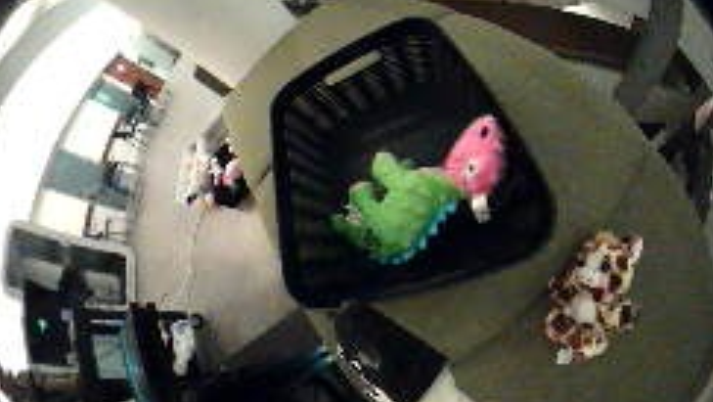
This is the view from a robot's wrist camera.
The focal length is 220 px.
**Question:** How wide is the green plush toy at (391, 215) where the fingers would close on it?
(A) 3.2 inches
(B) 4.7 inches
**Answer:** (B)

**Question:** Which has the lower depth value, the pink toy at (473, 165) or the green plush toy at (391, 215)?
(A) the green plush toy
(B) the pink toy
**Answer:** (B)

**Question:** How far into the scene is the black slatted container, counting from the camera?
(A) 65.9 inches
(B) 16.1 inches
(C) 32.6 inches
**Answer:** (B)

